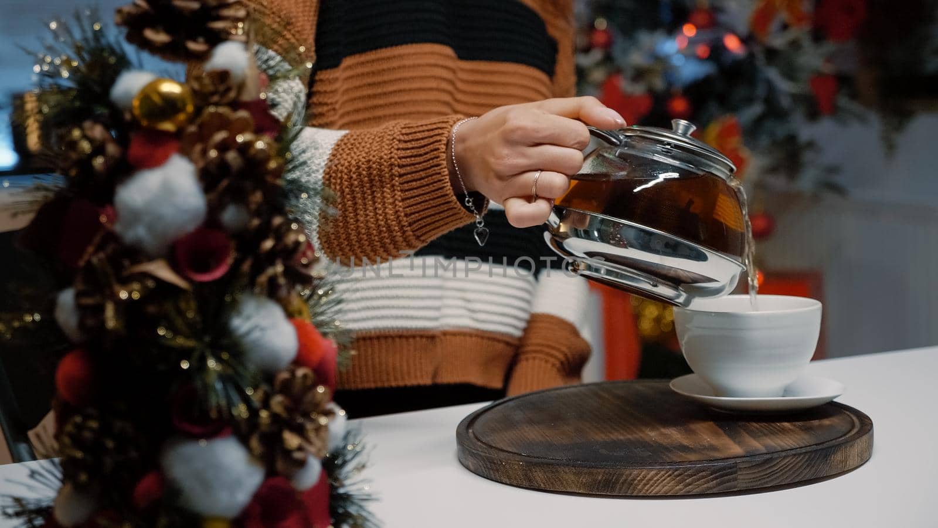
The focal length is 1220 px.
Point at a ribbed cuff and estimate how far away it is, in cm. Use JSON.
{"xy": [428, 180], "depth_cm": 105.0}
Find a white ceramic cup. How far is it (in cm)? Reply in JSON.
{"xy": [750, 342], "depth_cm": 97.1}
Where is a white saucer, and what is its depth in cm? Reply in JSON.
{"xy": [780, 404], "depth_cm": 97.0}
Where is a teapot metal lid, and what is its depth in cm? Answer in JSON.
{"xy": [675, 142], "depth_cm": 92.9}
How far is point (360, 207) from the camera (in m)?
1.095
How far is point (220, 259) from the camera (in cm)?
67.1
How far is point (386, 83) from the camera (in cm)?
133.3
